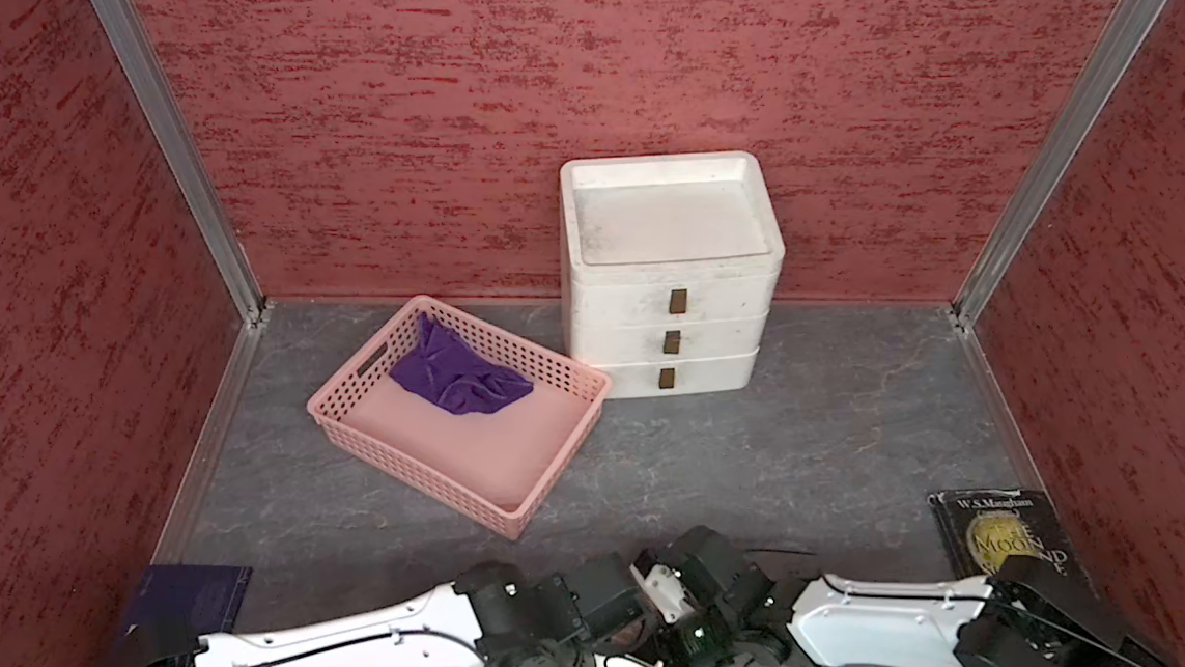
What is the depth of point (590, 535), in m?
0.97
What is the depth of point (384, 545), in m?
0.96
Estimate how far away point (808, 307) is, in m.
1.25
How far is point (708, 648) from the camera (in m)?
0.75
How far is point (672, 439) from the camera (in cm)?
107.3
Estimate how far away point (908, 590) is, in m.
0.57
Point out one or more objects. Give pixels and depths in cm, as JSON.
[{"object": "purple dishcloth", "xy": [445, 370], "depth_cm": 110.0}, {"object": "pink plastic basket", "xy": [499, 467], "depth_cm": 103.9}, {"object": "white three-drawer organizer", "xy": [666, 309], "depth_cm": 97.8}]
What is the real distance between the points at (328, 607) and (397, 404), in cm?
30.8
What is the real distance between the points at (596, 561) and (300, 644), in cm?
23.6
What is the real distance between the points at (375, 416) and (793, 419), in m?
0.61
